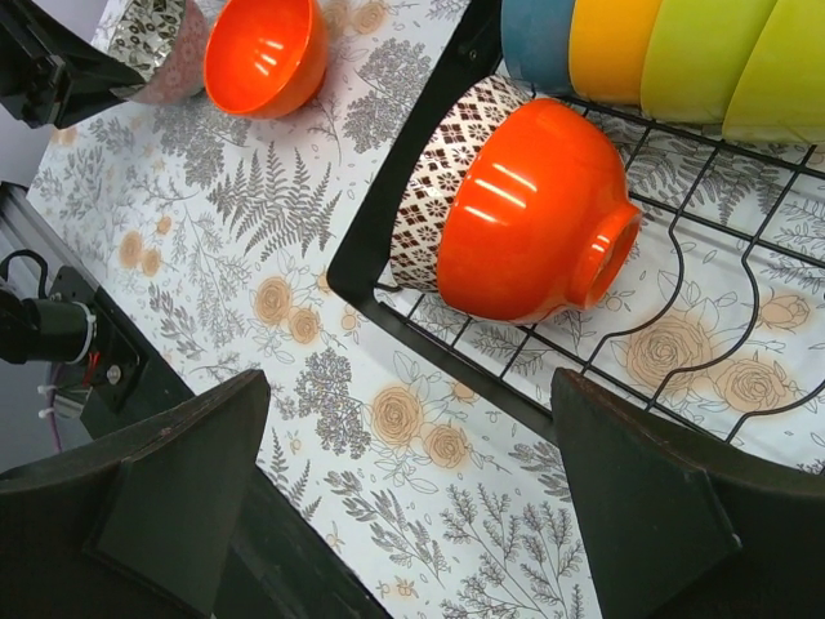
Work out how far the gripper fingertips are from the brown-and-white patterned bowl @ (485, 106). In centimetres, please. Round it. approx. 13cm
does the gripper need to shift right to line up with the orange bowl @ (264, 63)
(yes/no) no
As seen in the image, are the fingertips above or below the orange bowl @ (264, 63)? below
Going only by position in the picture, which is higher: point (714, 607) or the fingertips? the fingertips
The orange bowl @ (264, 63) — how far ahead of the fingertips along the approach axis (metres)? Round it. approx. 0.34m
